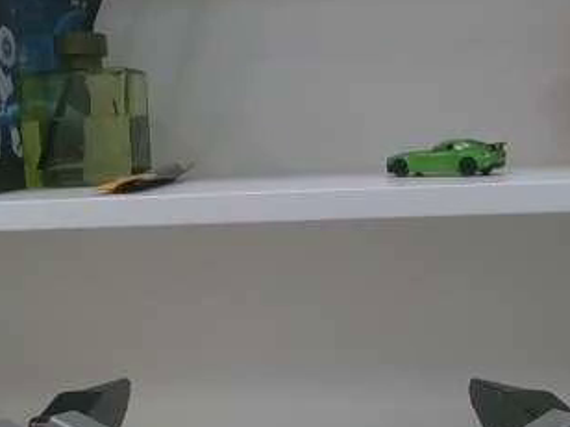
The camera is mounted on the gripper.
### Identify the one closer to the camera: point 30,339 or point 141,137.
point 141,137

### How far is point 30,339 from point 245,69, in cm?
about 33.2 cm

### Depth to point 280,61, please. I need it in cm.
about 65.5 cm

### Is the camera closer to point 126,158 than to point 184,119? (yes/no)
yes

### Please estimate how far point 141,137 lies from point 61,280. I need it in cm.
about 20.3 cm

